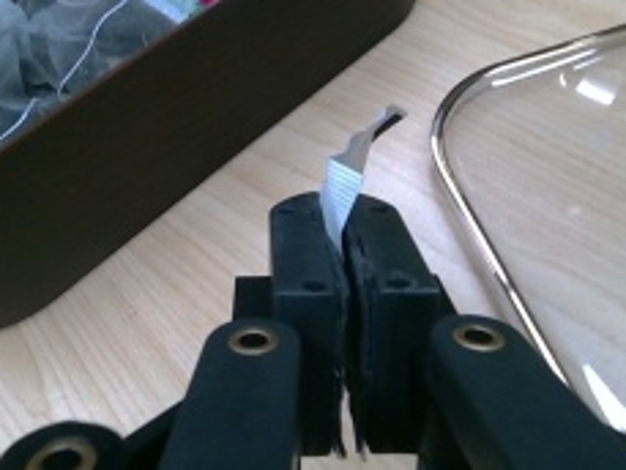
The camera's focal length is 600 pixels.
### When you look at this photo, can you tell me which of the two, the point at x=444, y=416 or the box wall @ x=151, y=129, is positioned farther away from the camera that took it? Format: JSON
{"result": "box wall @ x=151, y=129"}

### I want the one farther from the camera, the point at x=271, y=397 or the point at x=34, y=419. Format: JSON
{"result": "point at x=34, y=419"}

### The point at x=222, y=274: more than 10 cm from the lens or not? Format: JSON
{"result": true}

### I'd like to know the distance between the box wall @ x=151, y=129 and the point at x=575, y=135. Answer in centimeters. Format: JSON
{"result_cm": 14.2}

